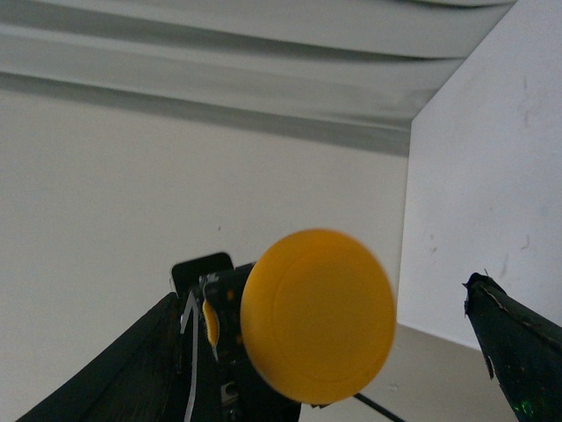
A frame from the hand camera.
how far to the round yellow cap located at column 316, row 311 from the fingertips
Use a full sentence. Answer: The separation between the fingertips and the round yellow cap located at column 316, row 311 measures 0.021 metres.
